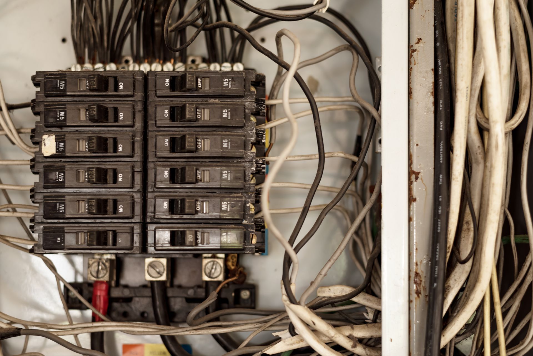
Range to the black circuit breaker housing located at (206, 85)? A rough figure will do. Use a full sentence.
Relative to the camera, the black circuit breaker housing located at (206, 85) sits at a depth of 317 mm.
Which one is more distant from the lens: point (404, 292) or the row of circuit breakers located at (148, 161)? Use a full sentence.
Comparing how far point (404, 292) and the row of circuit breakers located at (148, 161) are from the camera, the farther is the row of circuit breakers located at (148, 161).
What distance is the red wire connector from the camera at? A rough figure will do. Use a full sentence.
From where the picture was taken, the red wire connector is about 356 mm away.
